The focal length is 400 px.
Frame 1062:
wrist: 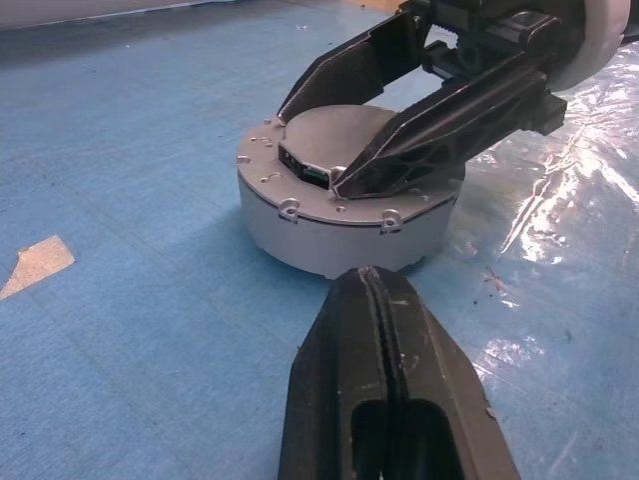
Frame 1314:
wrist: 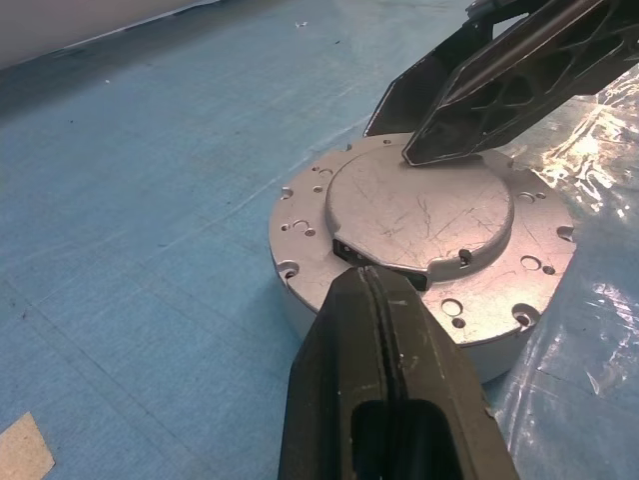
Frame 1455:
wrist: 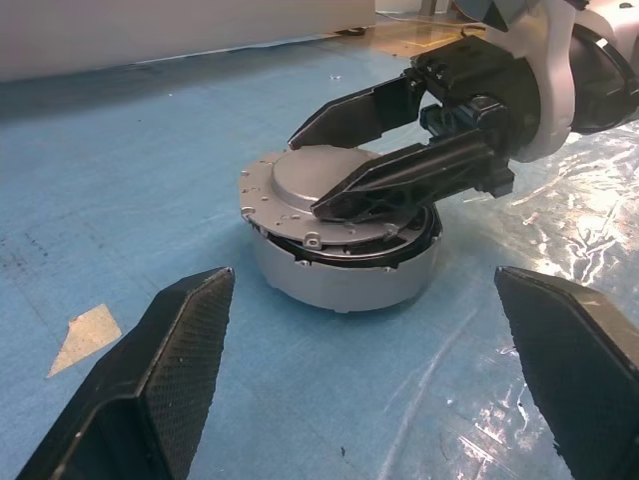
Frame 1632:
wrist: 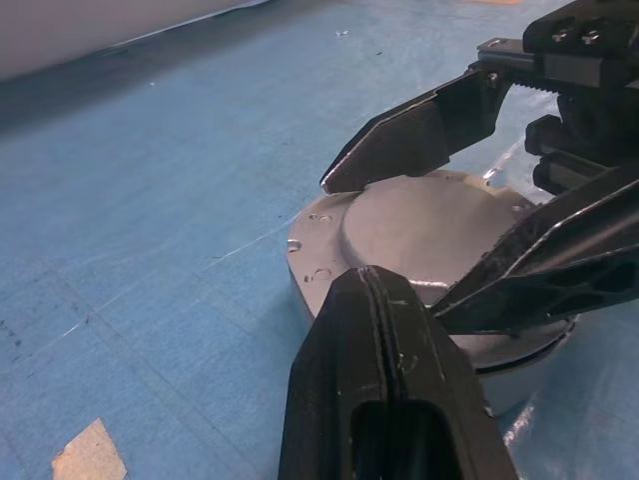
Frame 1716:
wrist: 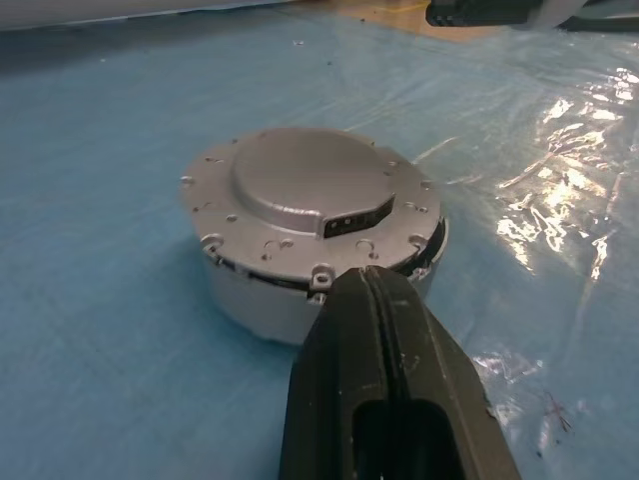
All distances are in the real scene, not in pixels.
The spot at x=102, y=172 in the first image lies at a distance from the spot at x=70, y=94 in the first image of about 13 cm.
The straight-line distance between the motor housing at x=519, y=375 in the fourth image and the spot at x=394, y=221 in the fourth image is 6 cm.
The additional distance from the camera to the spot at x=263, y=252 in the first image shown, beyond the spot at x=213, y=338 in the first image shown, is 3 cm.
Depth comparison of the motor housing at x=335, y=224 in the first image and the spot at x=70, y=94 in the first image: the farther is the spot at x=70, y=94 in the first image.
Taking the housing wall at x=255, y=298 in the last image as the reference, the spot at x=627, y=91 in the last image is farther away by 29 cm.
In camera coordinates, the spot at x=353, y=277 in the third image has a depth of 16 cm.
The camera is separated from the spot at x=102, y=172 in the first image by 22 cm.
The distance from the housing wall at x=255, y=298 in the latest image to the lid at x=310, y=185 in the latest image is 4 cm.
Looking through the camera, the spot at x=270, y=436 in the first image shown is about 11 cm away.
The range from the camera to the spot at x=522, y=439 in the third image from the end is 14 cm.
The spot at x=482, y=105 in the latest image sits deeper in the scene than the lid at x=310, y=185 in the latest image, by 21 cm.
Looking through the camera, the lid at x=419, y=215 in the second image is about 11 cm away.
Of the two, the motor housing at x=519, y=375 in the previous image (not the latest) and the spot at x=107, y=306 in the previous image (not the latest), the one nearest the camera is the motor housing at x=519, y=375 in the previous image (not the latest).
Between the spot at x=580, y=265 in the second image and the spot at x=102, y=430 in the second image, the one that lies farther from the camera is the spot at x=580, y=265 in the second image.
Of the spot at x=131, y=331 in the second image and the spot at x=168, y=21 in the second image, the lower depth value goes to the spot at x=131, y=331 in the second image.
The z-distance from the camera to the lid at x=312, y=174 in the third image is 19 cm.
